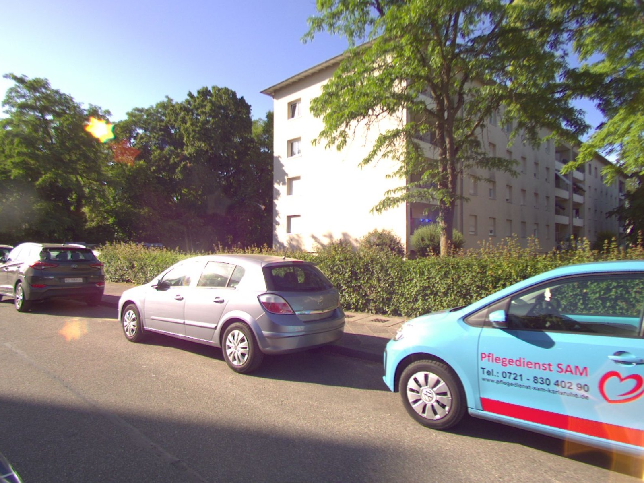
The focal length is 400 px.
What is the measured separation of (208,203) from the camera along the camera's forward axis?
35887 millimetres

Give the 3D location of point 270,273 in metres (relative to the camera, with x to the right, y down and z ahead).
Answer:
(-0.66, 0.40, 5.08)

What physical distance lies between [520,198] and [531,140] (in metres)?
28.1

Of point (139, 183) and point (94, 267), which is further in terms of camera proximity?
point (139, 183)

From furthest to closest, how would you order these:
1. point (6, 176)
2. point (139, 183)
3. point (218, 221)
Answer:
1. point (218, 221)
2. point (139, 183)
3. point (6, 176)

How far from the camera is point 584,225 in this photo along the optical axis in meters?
51.5

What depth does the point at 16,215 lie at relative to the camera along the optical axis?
943 inches

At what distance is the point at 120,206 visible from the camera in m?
29.0

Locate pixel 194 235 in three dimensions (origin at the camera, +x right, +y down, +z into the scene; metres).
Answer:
(-10.34, -0.47, 31.78)

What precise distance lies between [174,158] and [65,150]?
9.04 m

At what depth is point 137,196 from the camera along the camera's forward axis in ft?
98.0

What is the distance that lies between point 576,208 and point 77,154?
54539 millimetres

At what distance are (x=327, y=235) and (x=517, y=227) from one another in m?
17.8

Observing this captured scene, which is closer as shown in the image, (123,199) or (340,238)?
(340,238)

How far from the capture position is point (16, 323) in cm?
818

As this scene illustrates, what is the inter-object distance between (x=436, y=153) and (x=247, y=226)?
84.7 feet

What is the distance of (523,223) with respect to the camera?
119 feet

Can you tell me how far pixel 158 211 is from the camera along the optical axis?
100 feet

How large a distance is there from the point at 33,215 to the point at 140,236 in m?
9.15

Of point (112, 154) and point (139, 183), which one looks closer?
point (139, 183)

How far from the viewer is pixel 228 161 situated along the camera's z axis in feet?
141

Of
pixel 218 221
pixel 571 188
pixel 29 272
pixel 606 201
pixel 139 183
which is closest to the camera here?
pixel 29 272

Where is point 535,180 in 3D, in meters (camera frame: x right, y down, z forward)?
(19.55, -5.48, 38.39)
